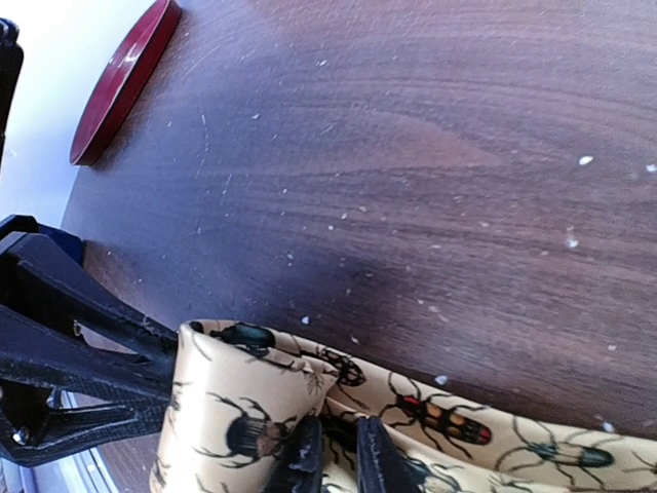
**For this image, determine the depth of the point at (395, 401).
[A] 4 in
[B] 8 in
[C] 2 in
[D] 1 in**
A

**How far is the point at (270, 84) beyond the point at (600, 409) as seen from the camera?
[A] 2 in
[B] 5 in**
B

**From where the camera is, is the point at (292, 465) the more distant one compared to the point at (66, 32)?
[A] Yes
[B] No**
B

